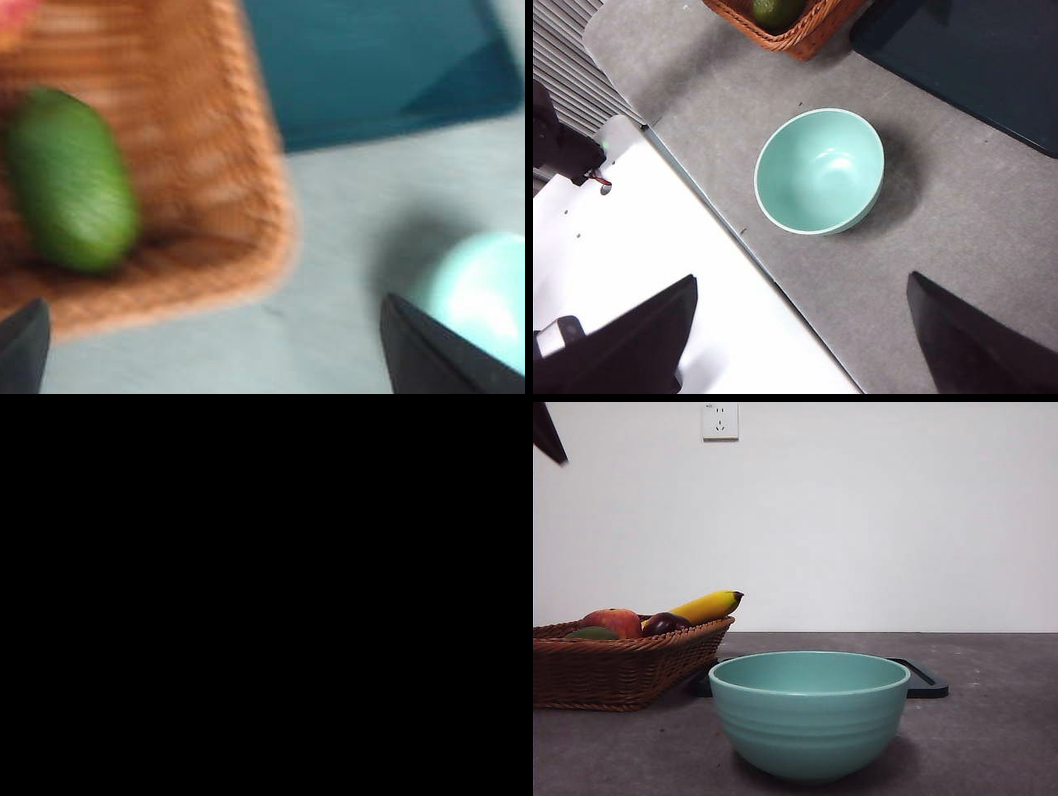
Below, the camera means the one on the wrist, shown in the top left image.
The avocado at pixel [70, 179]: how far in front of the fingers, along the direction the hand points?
Approx. 0.132 m.
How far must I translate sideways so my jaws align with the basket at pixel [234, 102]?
Right: 0.007 m.
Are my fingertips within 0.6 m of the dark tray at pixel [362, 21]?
Yep.
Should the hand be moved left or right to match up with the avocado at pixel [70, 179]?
Left.
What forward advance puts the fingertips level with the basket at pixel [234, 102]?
Approx. 0.186 m.
